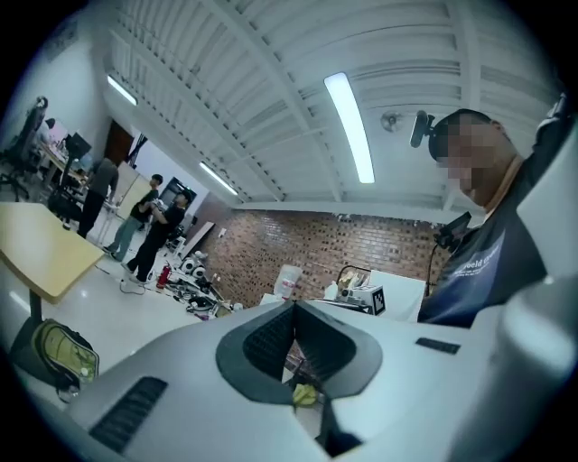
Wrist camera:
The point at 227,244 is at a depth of 350 cm.
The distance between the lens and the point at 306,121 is 128 cm.
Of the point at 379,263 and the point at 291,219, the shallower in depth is the point at 379,263.
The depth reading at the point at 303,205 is 271 cm.
